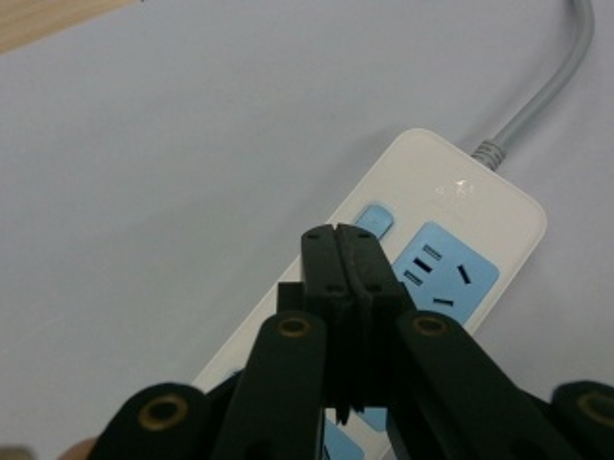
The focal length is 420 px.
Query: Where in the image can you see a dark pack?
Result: I don't see the dark pack anywhere in the frame.
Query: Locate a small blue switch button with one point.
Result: <375, 221>
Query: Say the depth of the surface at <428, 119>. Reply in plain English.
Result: The surface at <428, 119> appears at a camera distance of 21.3 centimeters.
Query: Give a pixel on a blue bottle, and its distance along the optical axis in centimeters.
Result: I don't see the blue bottle anywhere in the frame.
